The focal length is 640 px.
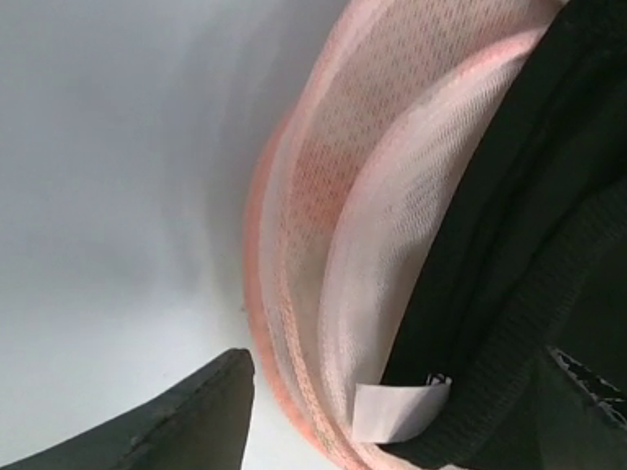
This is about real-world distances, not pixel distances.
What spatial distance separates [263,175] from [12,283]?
0.211 feet

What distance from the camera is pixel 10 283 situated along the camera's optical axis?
0.158 metres

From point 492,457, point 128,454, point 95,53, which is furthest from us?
point 492,457

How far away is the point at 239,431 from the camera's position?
0.137 m

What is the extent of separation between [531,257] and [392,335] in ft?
0.144

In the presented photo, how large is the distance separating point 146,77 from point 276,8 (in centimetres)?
3.5

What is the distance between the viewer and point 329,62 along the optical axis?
155 millimetres

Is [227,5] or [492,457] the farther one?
[492,457]

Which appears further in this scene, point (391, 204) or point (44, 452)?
point (391, 204)

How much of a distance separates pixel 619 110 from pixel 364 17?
0.229ft

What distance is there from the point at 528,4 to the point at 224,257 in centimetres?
10.4

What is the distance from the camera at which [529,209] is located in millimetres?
164

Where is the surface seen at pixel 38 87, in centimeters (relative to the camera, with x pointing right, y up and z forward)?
(-6.0, 3.2, 14.8)

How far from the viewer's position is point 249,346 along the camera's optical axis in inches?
7.20

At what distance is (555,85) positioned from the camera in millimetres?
162

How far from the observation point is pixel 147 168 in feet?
0.526

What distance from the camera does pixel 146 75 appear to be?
15.4cm

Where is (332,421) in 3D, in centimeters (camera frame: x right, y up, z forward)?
(0.4, -5.3, 17.7)

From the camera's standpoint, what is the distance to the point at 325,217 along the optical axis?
0.545 feet

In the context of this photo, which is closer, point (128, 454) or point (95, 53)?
point (128, 454)

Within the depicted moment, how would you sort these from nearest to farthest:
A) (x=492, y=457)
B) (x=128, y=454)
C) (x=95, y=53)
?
(x=128, y=454) < (x=95, y=53) < (x=492, y=457)

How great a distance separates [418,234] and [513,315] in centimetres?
3.4

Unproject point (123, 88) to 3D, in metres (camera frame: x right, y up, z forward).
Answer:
(-0.043, 0.033, 0.154)
